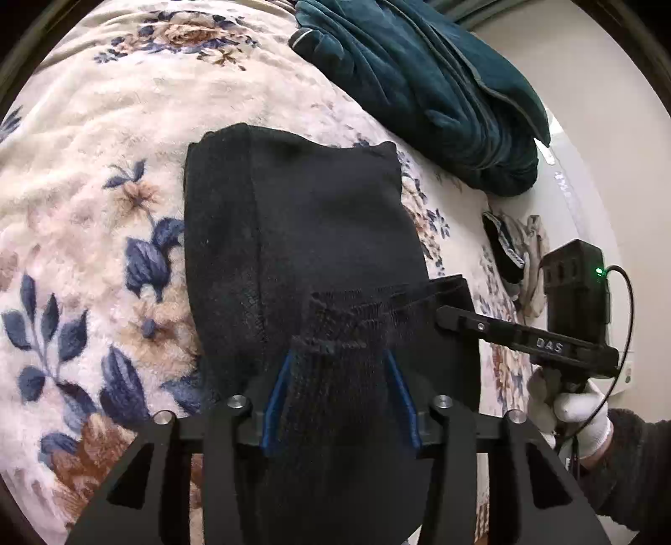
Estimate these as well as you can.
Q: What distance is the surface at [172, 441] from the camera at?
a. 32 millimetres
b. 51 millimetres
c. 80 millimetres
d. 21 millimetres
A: b. 51 millimetres
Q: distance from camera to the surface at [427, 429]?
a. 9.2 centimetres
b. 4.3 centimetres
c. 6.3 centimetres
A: c. 6.3 centimetres
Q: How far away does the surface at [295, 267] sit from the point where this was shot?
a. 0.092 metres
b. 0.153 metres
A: b. 0.153 metres
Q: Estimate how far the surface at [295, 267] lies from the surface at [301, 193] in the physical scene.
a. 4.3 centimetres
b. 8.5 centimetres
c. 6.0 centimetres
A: c. 6.0 centimetres
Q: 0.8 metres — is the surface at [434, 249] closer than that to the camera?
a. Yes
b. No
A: a. Yes
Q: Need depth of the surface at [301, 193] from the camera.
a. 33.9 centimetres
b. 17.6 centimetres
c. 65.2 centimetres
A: b. 17.6 centimetres
